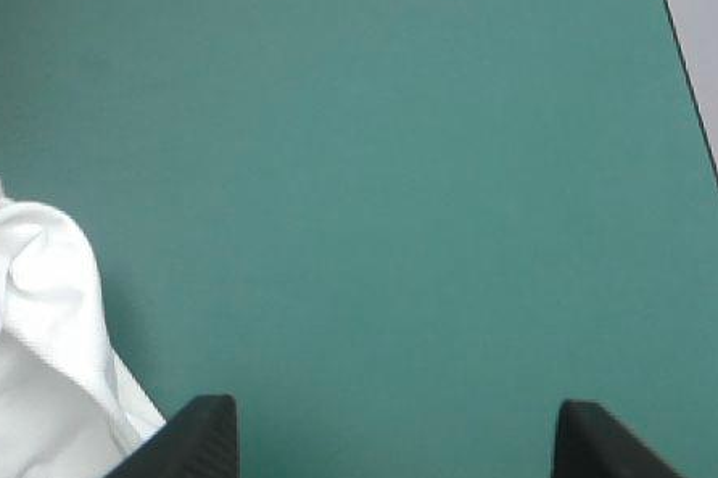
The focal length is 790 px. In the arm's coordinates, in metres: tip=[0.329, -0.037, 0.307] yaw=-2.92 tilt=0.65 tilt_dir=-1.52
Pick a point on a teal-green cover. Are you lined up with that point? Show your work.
Teal-green cover: pixel (374, 150)
Spot straight below the gripper: (316, 462)
Gap right in the picture ≈ 0.020 m
Gap up in the picture ≈ 0.145 m
Picture right, in the arm's axes = (cos(yaw), sin(yaw)) = (cos(-2.92), sin(-2.92)) = (-0.976, -0.220)
Picture up, in the arm's axes = (-sin(yaw), cos(yaw)) = (0.220, -0.976)
Move = gap right * picture right + gap up * picture up = 0.020 * (-0.976, -0.220) + 0.145 * (0.220, -0.976) = (0.012, -0.146) m
New position = tip + move = (0.329, -0.037) + (0.012, -0.146) = (0.341, -0.183) m
Length of the move = sqrt(0.012^2 + (-0.146)^2) = 0.146 m
Lined up (within 0.02 m)? 0.146 >= 0.02, so no
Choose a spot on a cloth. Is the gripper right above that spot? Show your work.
Cloth: pixel (8, 404)
Spot straight below the gripper: (316, 462)
Gap right in the picture ≈ -0.118 m
Gap up in the picture ≈ 0.019 m
Picture right, in the arm's axes = (cos(yaw), sin(yaw)) = (cos(-2.92), sin(-2.92)) = (-0.976, -0.220)
Picture up, in the arm's axes = (-sin(yaw), cos(yaw)) = (0.220, -0.976)
Move = gap right * picture right + gap up * picture up = -0.118 * (-0.976, -0.220) + 0.019 * (0.220, -0.976) = (0.119, 0.007) m
New position = tip + move = (0.329, -0.037) + (0.119, 0.007) = (0.448, -0.030) m
Length of the move = sqrt(0.119^2 + 0.007^2) = 0.119 m
Lined up (within 0.02 m)? 0.119 >= 0.02, so no
